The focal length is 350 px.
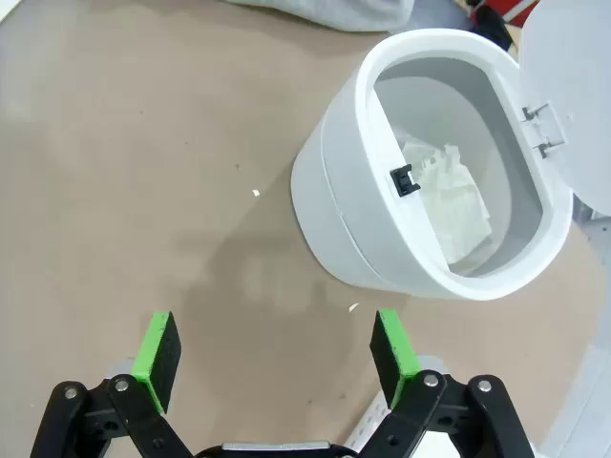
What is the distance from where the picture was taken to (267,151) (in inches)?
10.10

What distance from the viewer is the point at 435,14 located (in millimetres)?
1450

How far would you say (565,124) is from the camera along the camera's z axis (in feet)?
0.47

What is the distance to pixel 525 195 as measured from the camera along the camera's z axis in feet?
0.59

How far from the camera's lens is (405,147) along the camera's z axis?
0.735 feet

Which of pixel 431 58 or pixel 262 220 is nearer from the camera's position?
pixel 431 58

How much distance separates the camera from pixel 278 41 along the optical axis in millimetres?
268

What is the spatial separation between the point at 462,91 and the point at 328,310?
0.18 meters

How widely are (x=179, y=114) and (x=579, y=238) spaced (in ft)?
1.52

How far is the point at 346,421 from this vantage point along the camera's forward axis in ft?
0.82

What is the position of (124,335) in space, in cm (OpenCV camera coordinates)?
(-13.0, 7.0, 22.0)

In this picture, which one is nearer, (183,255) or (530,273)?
(530,273)

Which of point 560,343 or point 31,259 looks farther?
point 560,343

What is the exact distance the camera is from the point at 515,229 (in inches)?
7.43

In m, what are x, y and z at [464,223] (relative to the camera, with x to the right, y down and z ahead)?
(0.089, -0.008, 0.182)

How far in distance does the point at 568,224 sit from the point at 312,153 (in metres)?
0.16

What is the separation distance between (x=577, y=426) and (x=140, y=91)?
644 mm
